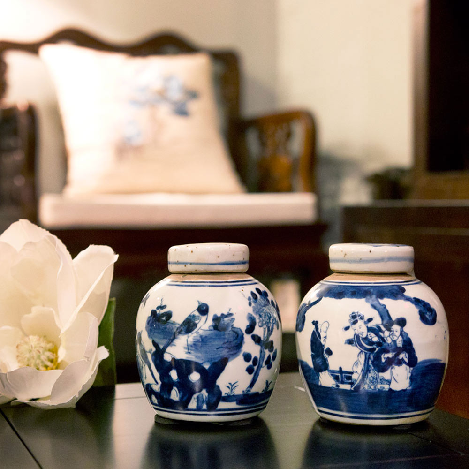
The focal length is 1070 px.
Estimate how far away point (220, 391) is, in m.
0.728
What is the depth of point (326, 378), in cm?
72.8
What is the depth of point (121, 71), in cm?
280.2
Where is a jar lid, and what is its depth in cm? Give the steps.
Pixel: (371, 258)
Endpoints: (329, 257), (413, 259)
Span in the image = √((413 - 329)² + (259 - 257)²) = 84 px
Physical span ≈ 5.8 cm
Depth = focal length × physical span / span in the image = 1070 × 5.8 / 84 = 73.9 cm
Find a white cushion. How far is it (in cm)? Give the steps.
Pixel: (177, 211)
Endpoints: (39, 211), (316, 209)
Span in the image = √((316 - 39)² + (211 - 209)²) = 277 px
Physical span ≈ 62.6 cm
Depth = focal length × physical span / span in the image = 1070 × 62.6 / 277 = 241.8 cm
